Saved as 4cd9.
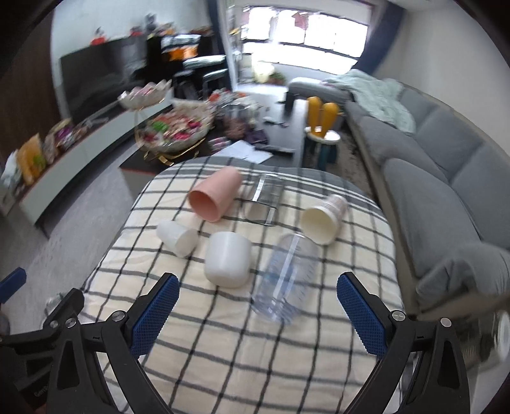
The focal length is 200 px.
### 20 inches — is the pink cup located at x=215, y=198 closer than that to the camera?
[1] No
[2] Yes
2

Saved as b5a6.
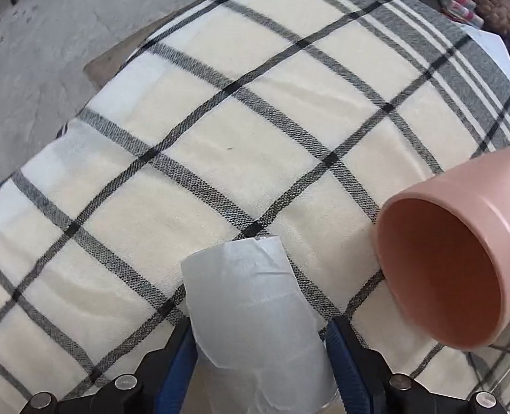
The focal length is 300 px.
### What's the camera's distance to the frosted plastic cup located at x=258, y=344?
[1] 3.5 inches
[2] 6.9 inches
1

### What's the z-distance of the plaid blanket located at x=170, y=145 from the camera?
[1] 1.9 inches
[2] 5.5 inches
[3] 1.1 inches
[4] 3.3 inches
2

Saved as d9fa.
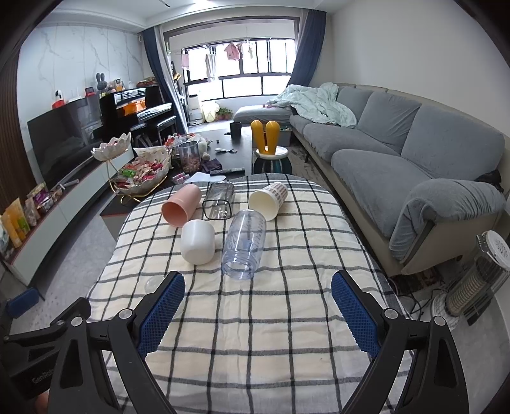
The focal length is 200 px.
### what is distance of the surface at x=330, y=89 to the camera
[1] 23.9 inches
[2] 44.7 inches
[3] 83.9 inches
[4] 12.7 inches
3

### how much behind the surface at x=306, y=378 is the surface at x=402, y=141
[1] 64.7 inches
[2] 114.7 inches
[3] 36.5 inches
3

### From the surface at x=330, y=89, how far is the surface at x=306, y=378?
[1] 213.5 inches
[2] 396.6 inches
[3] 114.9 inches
3

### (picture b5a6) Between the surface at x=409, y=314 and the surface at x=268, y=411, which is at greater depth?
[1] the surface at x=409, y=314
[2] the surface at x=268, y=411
1

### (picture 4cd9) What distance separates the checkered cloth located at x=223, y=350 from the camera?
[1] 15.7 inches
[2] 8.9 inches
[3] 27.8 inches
2

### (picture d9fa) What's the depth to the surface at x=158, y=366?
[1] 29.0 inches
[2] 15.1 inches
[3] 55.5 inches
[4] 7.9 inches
4

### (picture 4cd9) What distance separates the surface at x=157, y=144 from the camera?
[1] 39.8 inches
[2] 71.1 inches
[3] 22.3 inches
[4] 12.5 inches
3

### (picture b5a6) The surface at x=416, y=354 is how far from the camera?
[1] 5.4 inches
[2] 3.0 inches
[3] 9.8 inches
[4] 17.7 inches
1

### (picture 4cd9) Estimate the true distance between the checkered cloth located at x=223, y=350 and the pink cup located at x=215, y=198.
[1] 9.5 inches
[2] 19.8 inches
1

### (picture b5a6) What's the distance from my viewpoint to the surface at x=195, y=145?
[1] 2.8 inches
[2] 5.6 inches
2

